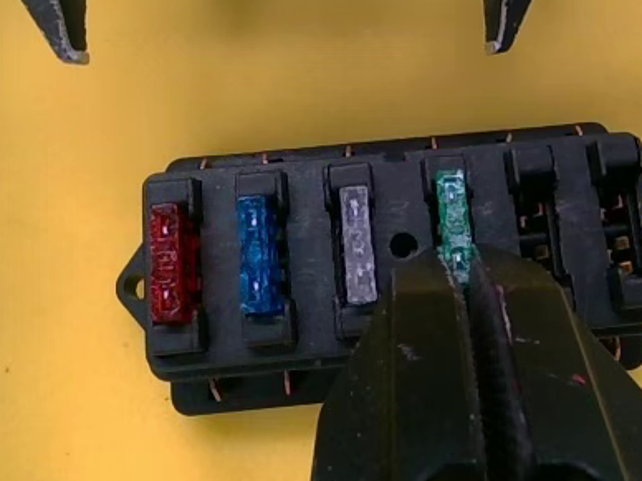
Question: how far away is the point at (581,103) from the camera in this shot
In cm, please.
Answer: 13.8

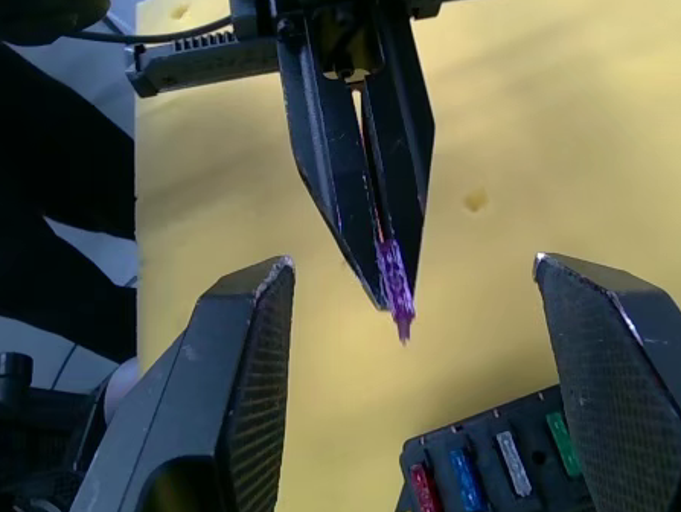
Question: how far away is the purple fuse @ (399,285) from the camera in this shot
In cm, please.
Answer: 12.3

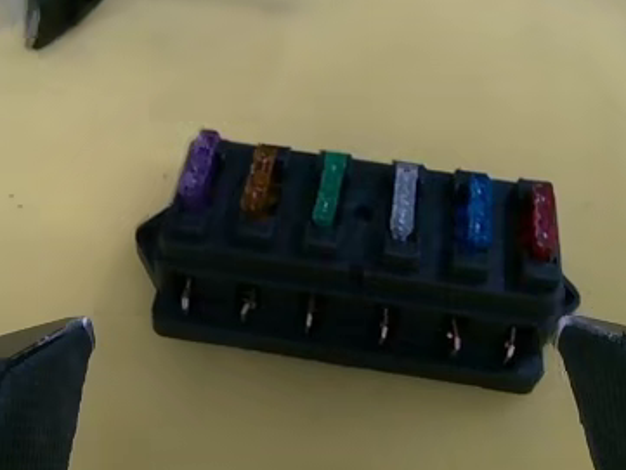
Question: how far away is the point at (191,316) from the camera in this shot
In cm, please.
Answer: 16.0

